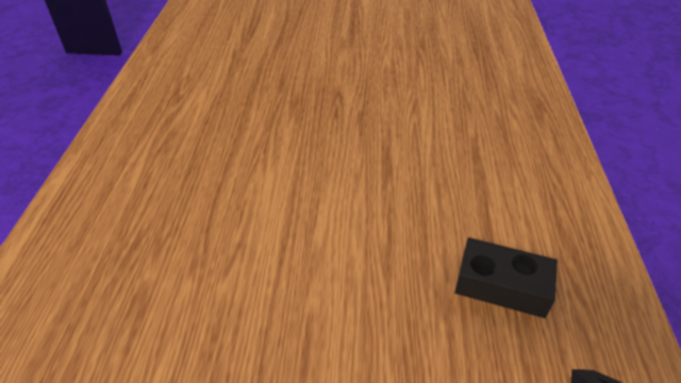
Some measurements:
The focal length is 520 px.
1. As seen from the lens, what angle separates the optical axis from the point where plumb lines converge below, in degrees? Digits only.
45
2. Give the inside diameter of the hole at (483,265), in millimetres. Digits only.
25
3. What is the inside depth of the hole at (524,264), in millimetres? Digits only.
14
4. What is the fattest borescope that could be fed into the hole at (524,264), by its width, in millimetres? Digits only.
25
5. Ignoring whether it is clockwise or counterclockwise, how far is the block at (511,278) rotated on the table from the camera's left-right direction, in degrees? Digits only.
19
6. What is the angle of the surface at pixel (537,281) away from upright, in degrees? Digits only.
90
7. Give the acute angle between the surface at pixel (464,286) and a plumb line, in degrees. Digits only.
0
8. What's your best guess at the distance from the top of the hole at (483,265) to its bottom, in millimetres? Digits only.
21
